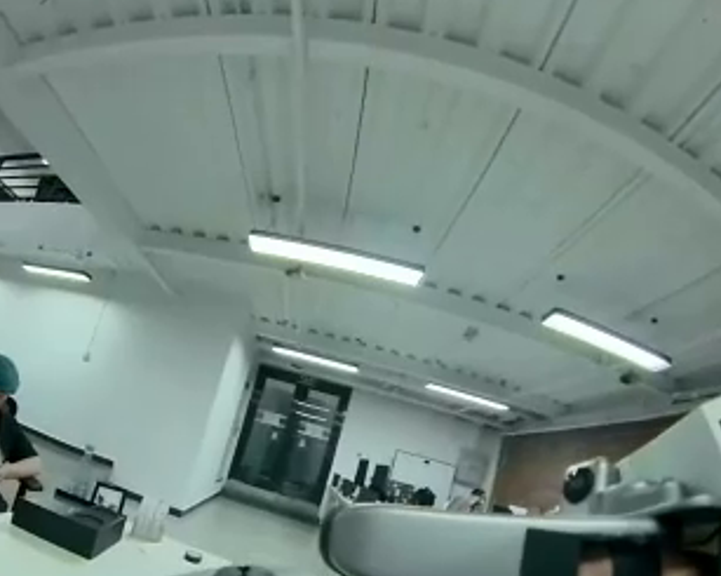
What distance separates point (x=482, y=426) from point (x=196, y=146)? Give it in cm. 517.6 cm
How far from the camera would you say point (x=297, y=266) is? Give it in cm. 289.1 cm
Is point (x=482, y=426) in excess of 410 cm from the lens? yep
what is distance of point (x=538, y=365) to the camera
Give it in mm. 4318 mm
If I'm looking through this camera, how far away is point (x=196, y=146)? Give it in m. 2.262 m
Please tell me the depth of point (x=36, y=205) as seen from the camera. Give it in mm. 3207 mm
